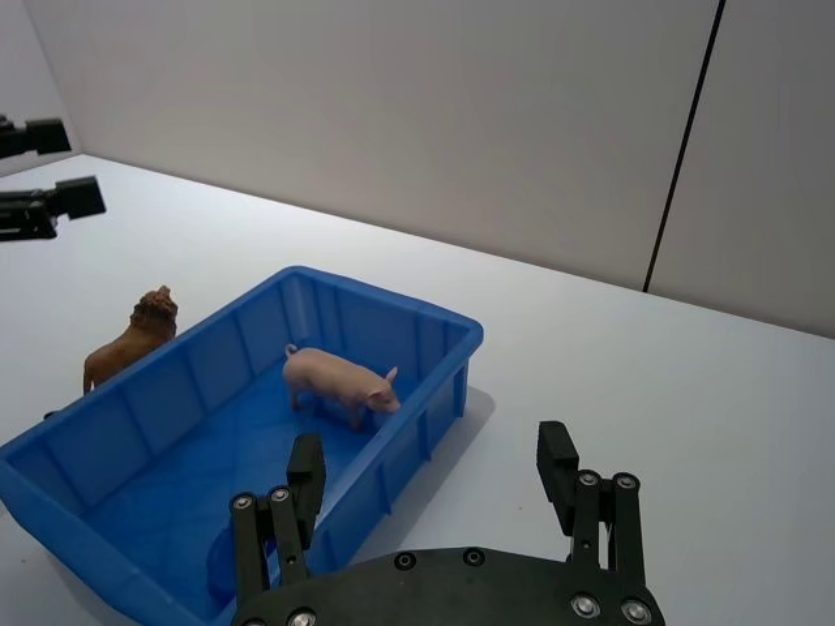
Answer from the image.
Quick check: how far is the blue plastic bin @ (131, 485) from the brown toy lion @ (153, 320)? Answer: Around 0.126 m.
